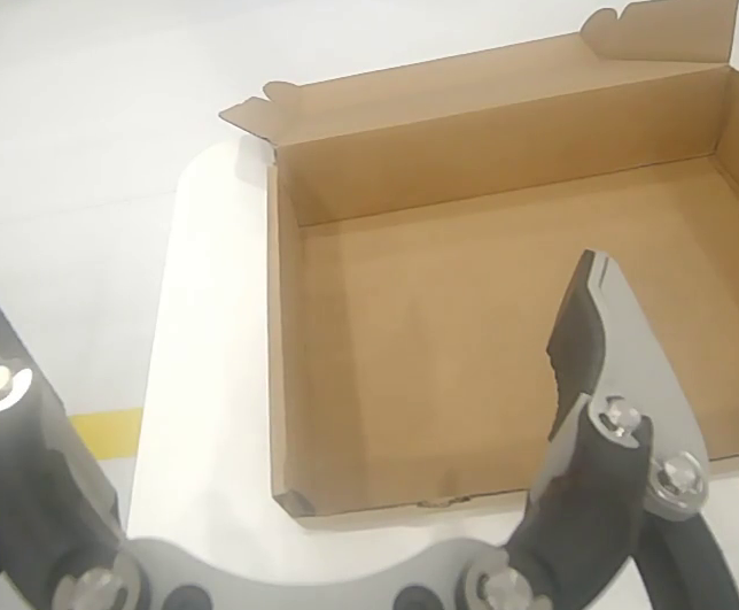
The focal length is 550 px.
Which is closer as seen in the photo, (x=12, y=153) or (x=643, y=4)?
(x=643, y=4)

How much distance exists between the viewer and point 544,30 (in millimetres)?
1712

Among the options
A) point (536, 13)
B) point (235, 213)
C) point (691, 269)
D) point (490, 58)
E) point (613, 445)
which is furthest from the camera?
point (536, 13)

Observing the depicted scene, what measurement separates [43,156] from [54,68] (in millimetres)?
579

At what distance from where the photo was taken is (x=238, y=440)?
336 millimetres

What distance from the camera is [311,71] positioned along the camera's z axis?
1.786m

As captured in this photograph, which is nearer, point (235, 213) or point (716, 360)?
point (716, 360)

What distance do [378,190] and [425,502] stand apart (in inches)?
8.28

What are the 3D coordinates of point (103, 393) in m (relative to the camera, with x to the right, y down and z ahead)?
(-0.627, 0.212, 1.276)

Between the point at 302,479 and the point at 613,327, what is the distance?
0.208m

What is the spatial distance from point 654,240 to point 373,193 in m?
0.187

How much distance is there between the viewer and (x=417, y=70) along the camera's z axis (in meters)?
0.575

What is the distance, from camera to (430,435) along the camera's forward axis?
322 millimetres

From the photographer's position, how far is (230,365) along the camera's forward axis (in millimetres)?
364

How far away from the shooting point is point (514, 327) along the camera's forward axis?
35.2 cm

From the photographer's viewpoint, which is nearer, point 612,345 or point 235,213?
point 612,345

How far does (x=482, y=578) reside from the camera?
0.219ft

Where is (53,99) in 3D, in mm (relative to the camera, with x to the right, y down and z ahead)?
(-1230, -791, 1941)

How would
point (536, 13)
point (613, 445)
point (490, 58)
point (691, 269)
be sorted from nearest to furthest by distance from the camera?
point (613, 445) < point (691, 269) < point (490, 58) < point (536, 13)

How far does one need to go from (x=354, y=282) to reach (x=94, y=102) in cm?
195.3

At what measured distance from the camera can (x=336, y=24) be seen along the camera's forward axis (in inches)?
75.22

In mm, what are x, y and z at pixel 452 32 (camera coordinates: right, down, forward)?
(285, -910, 1783)

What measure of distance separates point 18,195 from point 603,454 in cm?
201.8
